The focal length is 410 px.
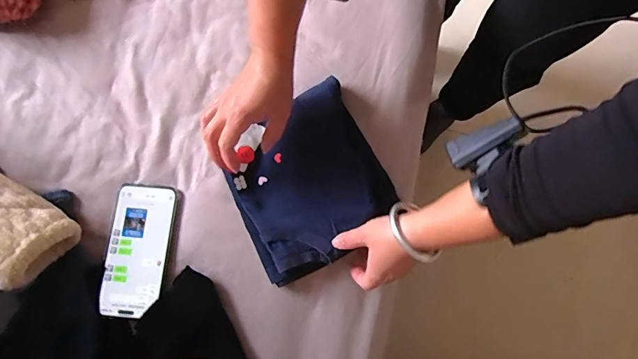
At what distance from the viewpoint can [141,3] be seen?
0.582m

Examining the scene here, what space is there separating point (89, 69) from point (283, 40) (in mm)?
313

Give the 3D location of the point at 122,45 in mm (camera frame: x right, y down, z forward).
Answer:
(-270, -185, 567)

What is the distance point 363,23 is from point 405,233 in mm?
319

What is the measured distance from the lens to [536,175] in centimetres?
32.4

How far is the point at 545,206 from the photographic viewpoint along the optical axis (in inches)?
12.40

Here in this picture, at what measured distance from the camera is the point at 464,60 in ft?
2.722

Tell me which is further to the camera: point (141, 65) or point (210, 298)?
point (141, 65)

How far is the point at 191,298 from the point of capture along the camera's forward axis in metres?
0.487

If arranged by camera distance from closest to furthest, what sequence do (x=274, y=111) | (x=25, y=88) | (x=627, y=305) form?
(x=274, y=111) < (x=25, y=88) < (x=627, y=305)

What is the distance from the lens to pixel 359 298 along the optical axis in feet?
1.710

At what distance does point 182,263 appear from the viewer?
509mm

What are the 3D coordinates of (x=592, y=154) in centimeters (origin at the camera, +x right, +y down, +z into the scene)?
(19.9, -1.8, 29.9)

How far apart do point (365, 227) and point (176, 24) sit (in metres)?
0.388

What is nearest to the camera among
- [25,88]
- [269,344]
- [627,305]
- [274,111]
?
[274,111]

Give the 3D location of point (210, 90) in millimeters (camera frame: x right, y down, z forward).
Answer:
(-145, -120, 553)

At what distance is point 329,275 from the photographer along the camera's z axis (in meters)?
0.519

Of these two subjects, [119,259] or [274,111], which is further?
[119,259]

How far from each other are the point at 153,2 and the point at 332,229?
1.339ft

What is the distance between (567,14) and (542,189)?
355 millimetres

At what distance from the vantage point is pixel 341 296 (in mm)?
518

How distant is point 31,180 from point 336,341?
1.429ft

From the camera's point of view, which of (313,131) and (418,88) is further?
(418,88)
